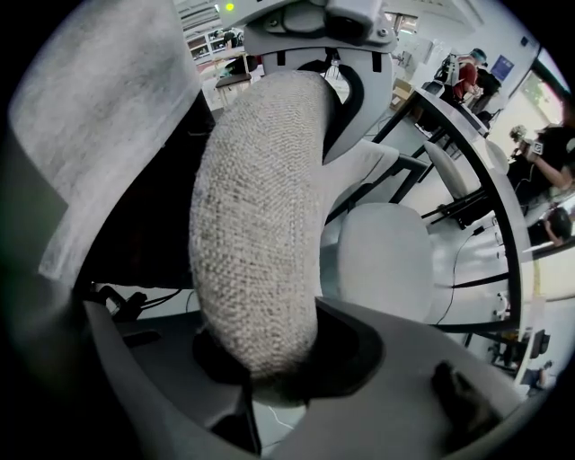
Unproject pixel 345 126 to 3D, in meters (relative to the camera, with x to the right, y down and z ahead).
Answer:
(0.044, -0.084, 0.089)

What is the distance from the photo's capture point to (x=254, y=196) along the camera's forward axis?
3.14 inches

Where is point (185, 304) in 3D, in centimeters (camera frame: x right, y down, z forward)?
(-74.5, 52.4, 74.9)

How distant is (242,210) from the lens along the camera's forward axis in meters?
0.078

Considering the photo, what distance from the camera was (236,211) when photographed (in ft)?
0.256

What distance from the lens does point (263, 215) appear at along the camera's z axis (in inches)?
3.18

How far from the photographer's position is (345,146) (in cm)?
11.0

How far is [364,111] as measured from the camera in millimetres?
77

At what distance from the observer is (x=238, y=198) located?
78 mm

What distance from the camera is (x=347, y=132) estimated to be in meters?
0.094

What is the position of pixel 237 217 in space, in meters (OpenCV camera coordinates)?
(-0.032, -0.007, 0.078)

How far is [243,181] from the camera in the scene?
0.079 metres
